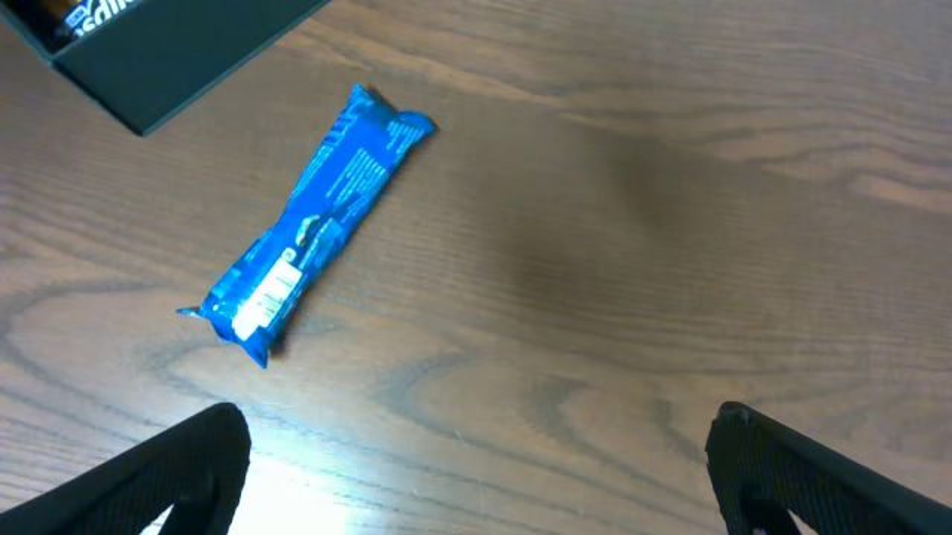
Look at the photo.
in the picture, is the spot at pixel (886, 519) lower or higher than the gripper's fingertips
lower
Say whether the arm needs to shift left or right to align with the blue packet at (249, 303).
left
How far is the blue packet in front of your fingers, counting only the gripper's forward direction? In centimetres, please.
16.1
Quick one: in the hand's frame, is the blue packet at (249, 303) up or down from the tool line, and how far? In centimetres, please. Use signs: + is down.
5.9
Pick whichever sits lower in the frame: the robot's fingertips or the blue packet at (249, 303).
the robot's fingertips
